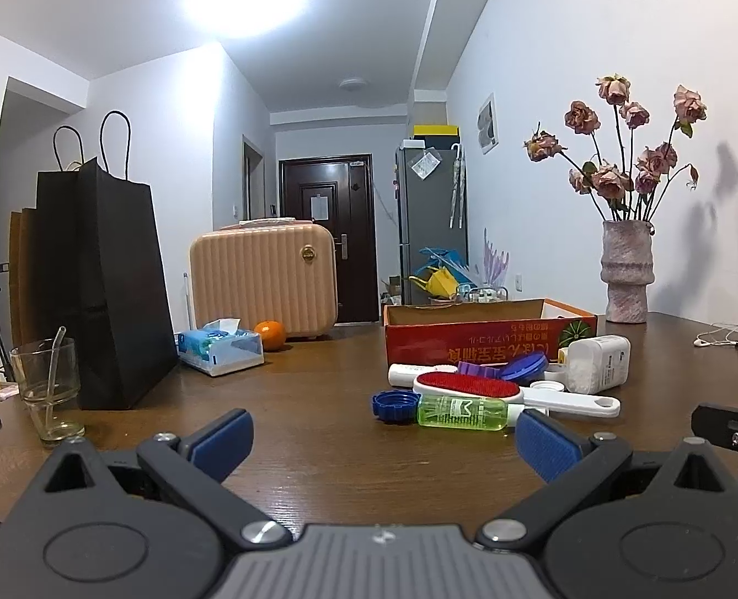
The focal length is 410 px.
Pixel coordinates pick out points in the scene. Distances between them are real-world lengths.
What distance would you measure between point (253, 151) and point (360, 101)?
1457 millimetres

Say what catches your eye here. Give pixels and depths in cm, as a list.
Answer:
- tissue box (220, 348): 60.9 cm
- green spray bottle (465, 413): 37.5 cm
- open red cardboard box (490, 333): 56.8 cm
- white handle (576, 404): 36.8 cm
- white jar (598, 363): 42.2 cm
- black paper bag (104, 296): 43.9 cm

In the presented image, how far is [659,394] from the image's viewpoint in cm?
40.2

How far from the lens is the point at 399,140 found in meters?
4.996

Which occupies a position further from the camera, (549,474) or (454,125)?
(454,125)

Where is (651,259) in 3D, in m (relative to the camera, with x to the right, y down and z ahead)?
(0.652, -0.097, 0.791)

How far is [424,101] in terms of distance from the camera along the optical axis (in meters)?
3.845

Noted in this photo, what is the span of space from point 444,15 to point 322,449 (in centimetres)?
301.4

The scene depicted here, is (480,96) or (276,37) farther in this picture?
(276,37)

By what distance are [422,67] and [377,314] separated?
3057 millimetres

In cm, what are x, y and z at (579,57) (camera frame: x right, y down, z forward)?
(78.6, -93.2, 121.6)

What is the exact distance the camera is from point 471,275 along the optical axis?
9.649 ft

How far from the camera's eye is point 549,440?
104mm

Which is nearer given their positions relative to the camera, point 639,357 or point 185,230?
point 639,357

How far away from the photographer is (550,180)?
168.5 cm

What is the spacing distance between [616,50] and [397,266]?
4.245 meters

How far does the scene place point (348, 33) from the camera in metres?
2.925

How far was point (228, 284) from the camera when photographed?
81.6 cm
